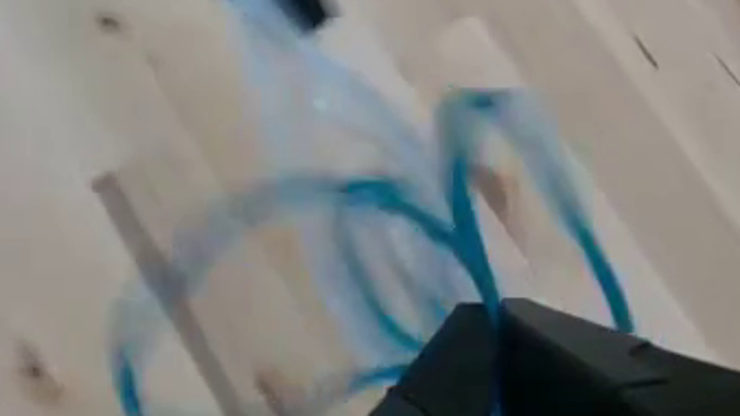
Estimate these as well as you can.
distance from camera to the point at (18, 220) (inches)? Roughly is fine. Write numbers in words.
eleven inches
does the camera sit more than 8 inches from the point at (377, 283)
yes
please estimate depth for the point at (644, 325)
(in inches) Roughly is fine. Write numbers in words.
eleven inches
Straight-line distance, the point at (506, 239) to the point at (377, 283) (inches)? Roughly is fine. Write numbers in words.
two inches
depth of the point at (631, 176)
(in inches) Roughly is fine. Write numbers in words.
twelve inches
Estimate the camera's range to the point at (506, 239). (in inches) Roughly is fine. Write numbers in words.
eleven inches
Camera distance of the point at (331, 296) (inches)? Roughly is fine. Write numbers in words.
eleven inches
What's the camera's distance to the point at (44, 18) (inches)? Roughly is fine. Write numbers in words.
twelve inches
